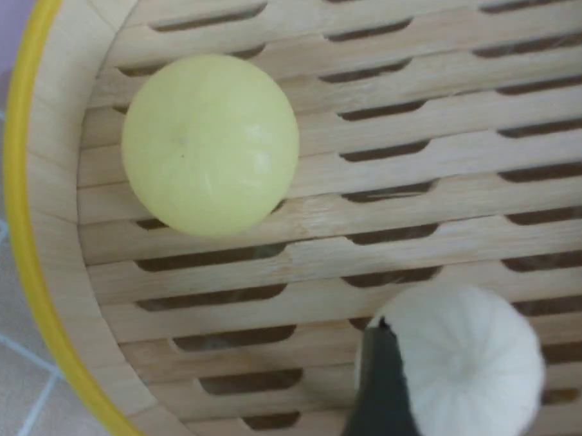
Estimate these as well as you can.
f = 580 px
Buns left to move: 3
How far does the off-white bun at pixel (467, 368) lie from the point of view of this shot? (in m) Leave out the unit. 0.140
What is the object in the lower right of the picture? It is a white, rounded item that looks like a pleated bun.
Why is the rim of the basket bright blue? The rim of the basket is yellow, not blue.
Between the spot at pixel (45, 417) and the spot at pixel (191, 327), which is nearer the lens? spot at pixel (191, 327)
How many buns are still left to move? There are 3 buns left to move.
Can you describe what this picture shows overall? A round, slatted basket that looks like a bamboo steamer holds two rounded, bun-like items. A dark gripper tip reaches in from the bottom edge, and part of a tiled surface is visible outside the basket.
Say how far the off-white bun at pixel (467, 368) is from the spot at pixel (47, 268). (in m) Leave out the unit. 0.119
